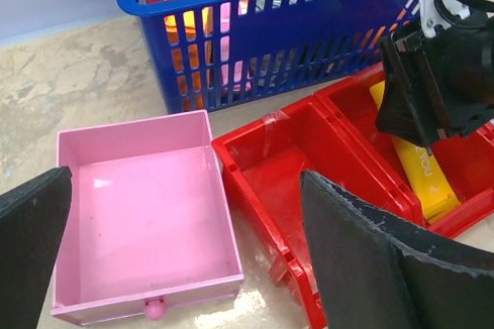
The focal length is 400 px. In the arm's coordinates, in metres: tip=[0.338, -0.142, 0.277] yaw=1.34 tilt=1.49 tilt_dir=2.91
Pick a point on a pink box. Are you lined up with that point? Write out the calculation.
Pink box: pixel (149, 247)
Going straight down, the gripper lands at: (201, 315)
Offset right in the image ≈ -0.052 m
Offset up in the image ≈ 0.060 m
Image right, in the arm's axes = (cos(yaw), sin(yaw)) = (cos(1.34), sin(1.34)) = (0.229, 0.973)
Image up, in the arm's axes = (-sin(yaw), cos(yaw)) = (-0.973, 0.229)
Move = offset right · image right + offset up · image up = -0.052 · (0.229, 0.973) + 0.060 · (-0.973, 0.229) = (-0.070, -0.037) m
Target = tip + move = (0.338, -0.142) + (-0.070, -0.037) = (0.268, -0.179) m
Distance to move = √((-0.070)² + (-0.037)²) = 0.079 m
Lined up (within 0.02 m)? 0.079 ≥ 0.02, so no
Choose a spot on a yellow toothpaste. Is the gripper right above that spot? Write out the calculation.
Yellow toothpaste: pixel (428, 183)
Going straight down, the gripper lands at: (201, 315)
Offset right in the image ≈ 0.239 m
Offset up in the image ≈ 0.117 m
Image right, in the arm's axes = (cos(yaw), sin(yaw)) = (cos(1.34), sin(1.34)) = (0.229, 0.973)
Image up, in the arm's axes = (-sin(yaw), cos(yaw)) = (-0.973, 0.229)
Move = offset right · image right + offset up · image up = 0.239 · (0.229, 0.973) + 0.117 · (-0.973, 0.229) = (-0.059, 0.259) m
Target = tip + move = (0.338, -0.142) + (-0.059, 0.259) = (0.279, 0.117) m
Distance to move = √((-0.059)² + 0.259²) = 0.266 m
Lined up (within 0.02 m)? 0.266 ≥ 0.02, so no
